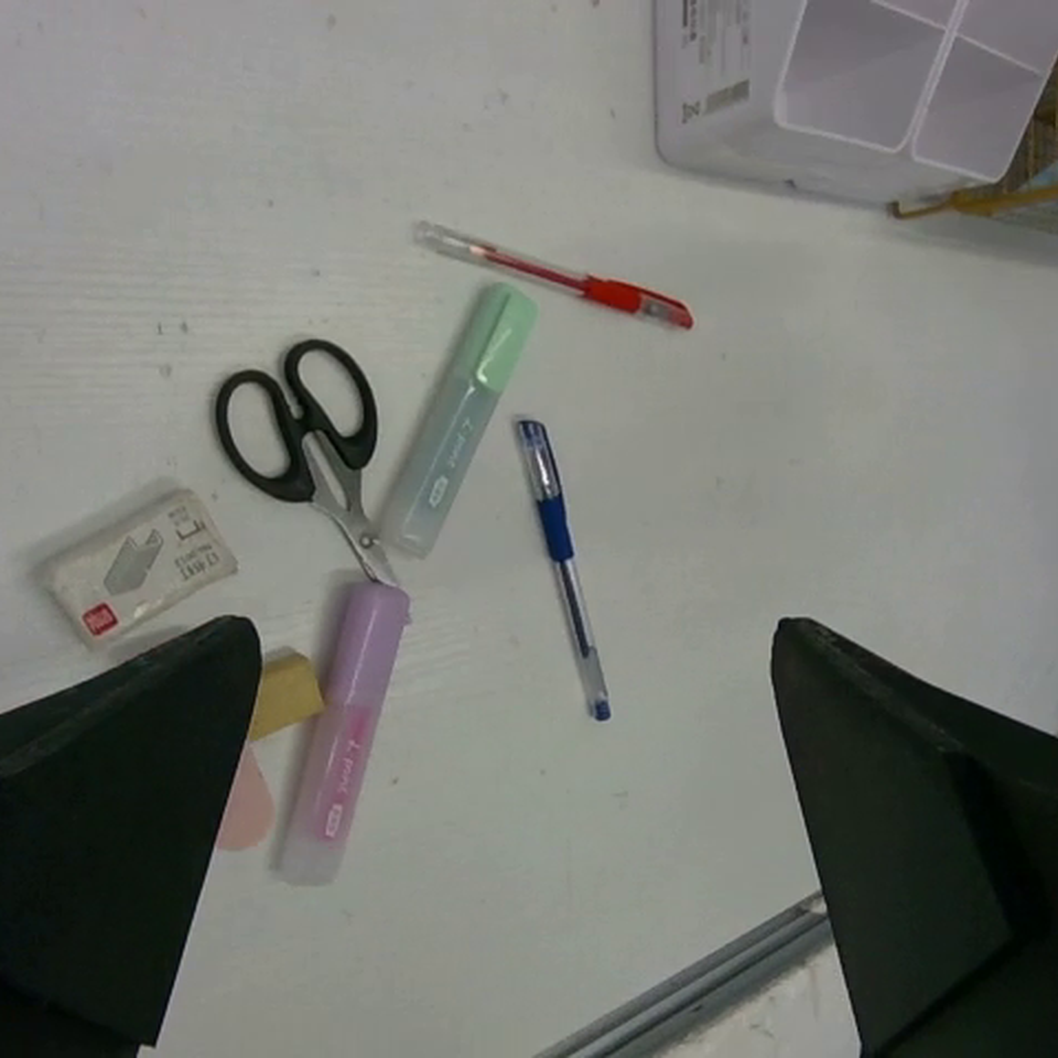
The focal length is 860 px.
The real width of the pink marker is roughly 2 centimetres.
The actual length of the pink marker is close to 12 centimetres.
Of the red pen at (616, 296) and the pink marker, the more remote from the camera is the red pen.
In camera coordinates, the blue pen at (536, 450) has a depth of 37 centimetres.
